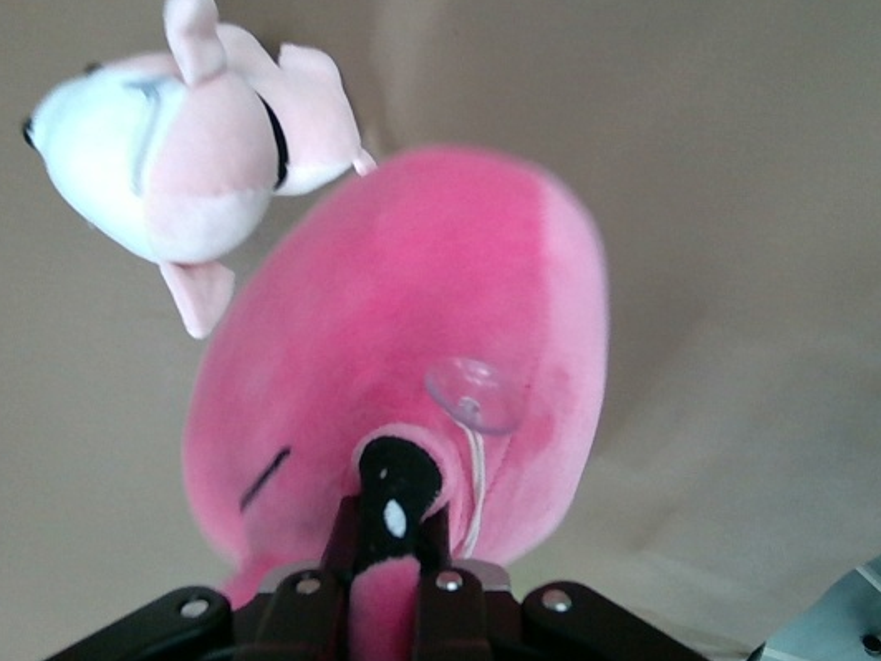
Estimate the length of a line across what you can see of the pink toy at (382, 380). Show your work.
True size: about 13.2 cm
Edge pixels: (263, 267), (545, 535)
Apparent size = sqrt((545 - 263)^2 + (535 - 267)^2) = 389 px
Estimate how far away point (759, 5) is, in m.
0.41
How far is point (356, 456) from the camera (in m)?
0.17
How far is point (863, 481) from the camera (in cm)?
62.1
